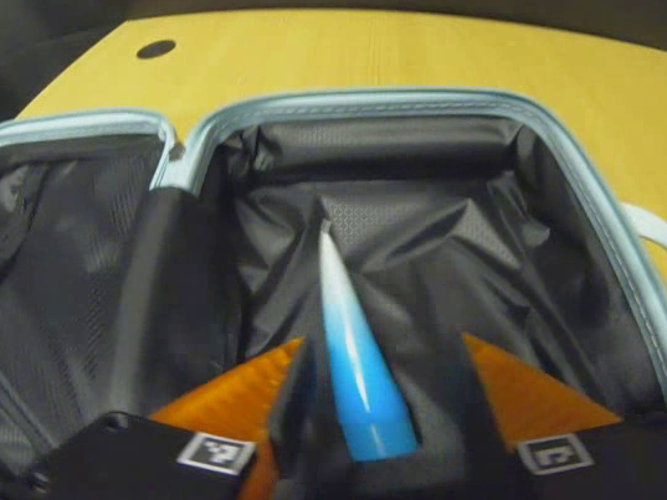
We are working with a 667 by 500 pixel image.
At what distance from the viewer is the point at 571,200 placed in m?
0.199

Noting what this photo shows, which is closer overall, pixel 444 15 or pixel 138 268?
pixel 138 268

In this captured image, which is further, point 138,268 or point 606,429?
point 138,268

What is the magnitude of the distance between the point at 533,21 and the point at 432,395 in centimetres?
61.0

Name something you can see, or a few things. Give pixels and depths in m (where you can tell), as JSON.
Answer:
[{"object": "suitcase", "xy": [88, 274], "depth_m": 0.201}, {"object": "blue-and-white tube", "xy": [352, 361]}, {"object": "tabletop", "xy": [461, 57], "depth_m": 0.407}]

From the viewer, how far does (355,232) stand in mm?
247

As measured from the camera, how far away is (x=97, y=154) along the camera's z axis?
24.2cm

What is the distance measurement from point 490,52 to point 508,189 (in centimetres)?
29.0

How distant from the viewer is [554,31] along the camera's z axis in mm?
457

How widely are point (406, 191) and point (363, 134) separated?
0.054m

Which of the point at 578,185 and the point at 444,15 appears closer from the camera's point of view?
the point at 578,185

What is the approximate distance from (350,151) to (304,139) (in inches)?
1.24

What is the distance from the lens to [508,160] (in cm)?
25.0

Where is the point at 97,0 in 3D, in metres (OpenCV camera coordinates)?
(-0.427, -0.440, 0.456)

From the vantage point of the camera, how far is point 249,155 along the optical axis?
25.3cm

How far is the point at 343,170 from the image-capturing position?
10.27 inches

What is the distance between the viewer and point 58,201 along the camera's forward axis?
0.758ft

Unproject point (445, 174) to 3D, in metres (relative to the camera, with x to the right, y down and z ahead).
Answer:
(0.077, -0.059, 0.262)
